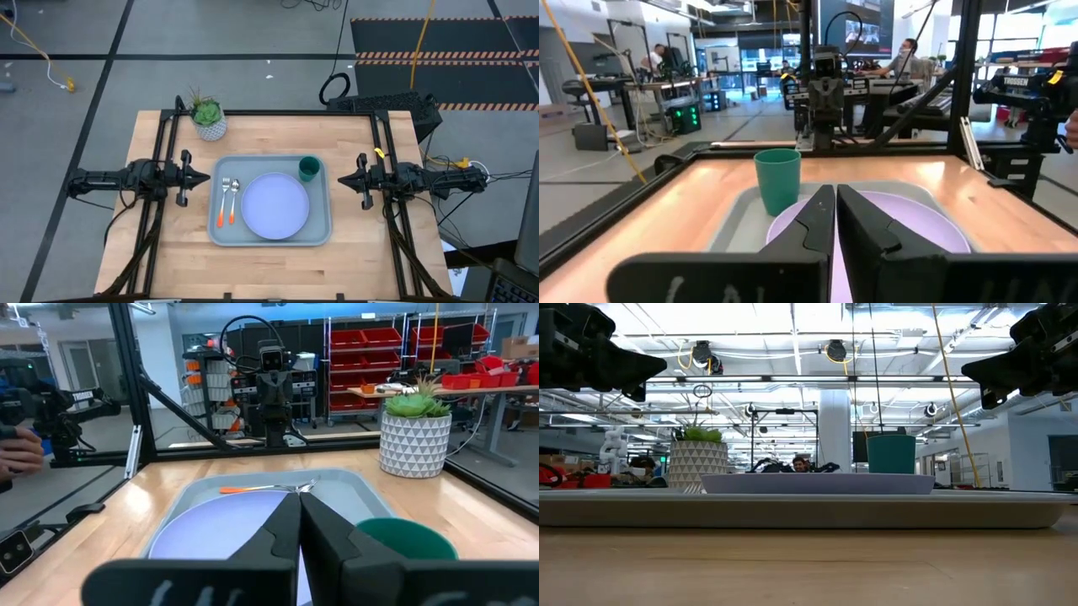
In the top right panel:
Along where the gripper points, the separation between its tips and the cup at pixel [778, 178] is 30.8 centimetres.
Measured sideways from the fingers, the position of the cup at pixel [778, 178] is 6.5 centimetres left.
